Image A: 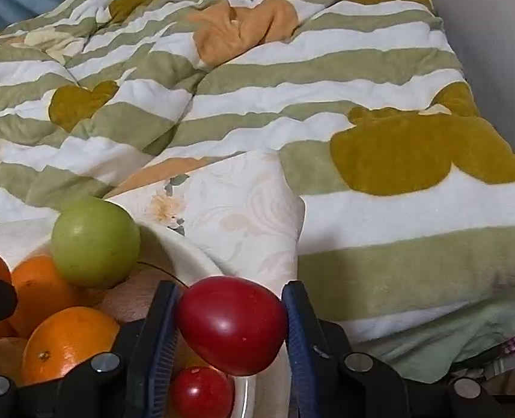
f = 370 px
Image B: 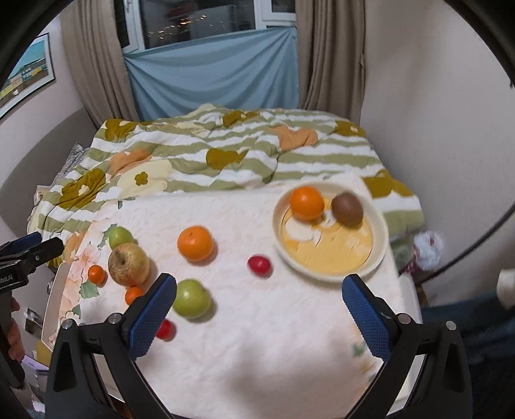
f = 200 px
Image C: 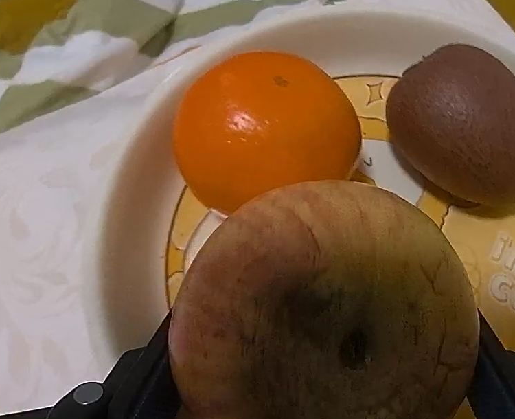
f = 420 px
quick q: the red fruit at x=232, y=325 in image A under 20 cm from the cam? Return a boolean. true
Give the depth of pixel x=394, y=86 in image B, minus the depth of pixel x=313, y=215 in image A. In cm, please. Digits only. 27.6
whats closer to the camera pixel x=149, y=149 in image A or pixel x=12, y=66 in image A pixel x=149, y=149 in image A
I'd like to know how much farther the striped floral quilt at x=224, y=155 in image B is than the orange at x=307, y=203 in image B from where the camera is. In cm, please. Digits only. 45.1
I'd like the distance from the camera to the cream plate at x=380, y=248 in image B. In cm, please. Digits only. 26.6
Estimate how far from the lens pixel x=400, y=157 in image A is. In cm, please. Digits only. 36.7
